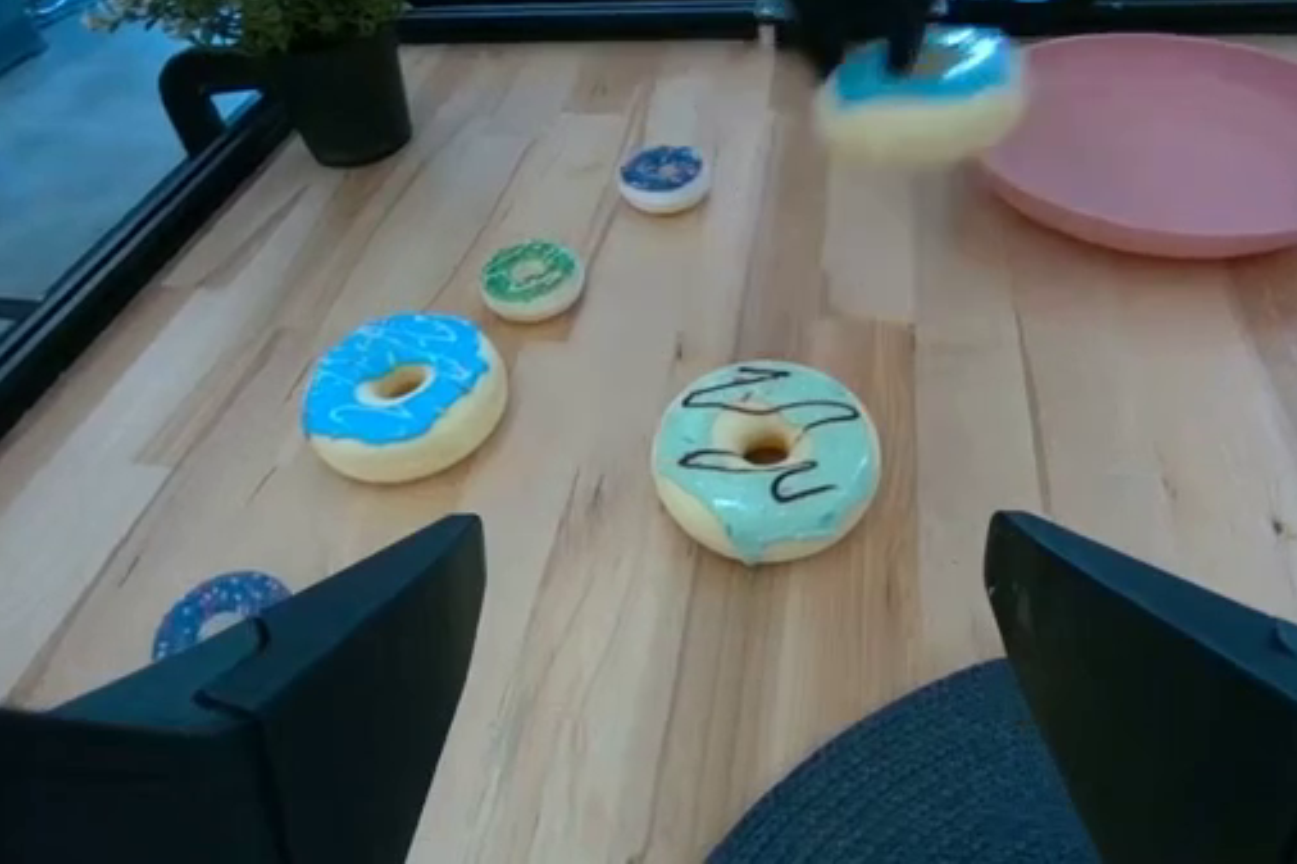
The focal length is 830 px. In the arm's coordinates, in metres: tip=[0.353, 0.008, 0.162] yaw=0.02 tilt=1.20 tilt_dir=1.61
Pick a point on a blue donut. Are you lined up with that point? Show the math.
Blue donut: at (398, 396)
Going straight down, the gripper lands: below the image
Offset right in the image ≈ -0.133 m
Offset up in the image ≈ 0.199 m
Image right, in the arm's axes = (cos(yaw), sin(yaw)) = (cos(0.02), sin(0.02)) = (1.000, 0.020)
Image up, in the arm's axes = (-sin(yaw), cos(yaw)) = (-0.020, 1.000)
Move = offset right · image right + offset up · image up = -0.133 · (1.000, 0.020) + 0.199 · (-0.020, 1.000) = (-0.137, 0.196) m
New position = tip + move = (0.353, 0.008) + (-0.137, 0.196) = (0.216, 0.204) m
Distance to move = √((-0.137)² + 0.196²) = 0.239 m
Lined up (within 0.02 m)? 0.239 ≥ 0.02, so no
